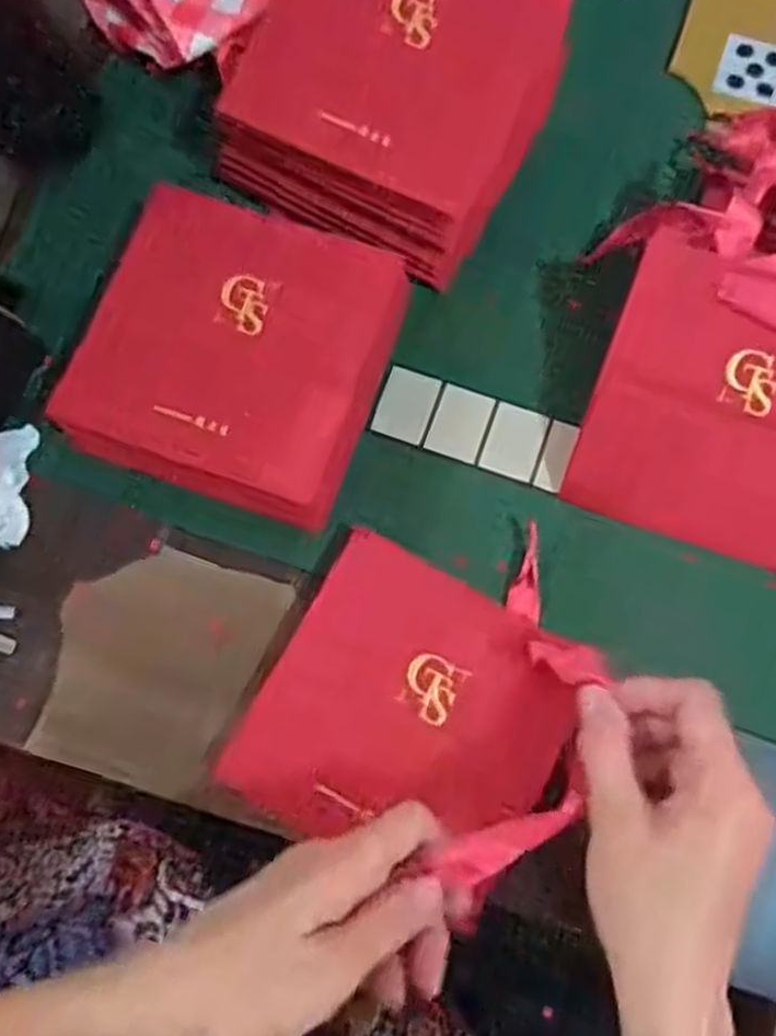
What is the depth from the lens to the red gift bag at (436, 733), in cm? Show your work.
Edges: (532, 524), (350, 827)
Physical size across the line of sight ≈ 17.1 cm
Size in pixels = sqrt((532 - 350)^2 + (827 - 524)^2) = 353 px
Focal length ≈ 830 px
Depth = focal length * physical size / size in pixels = 830 * 17.1 / 353 = 40.2 cm
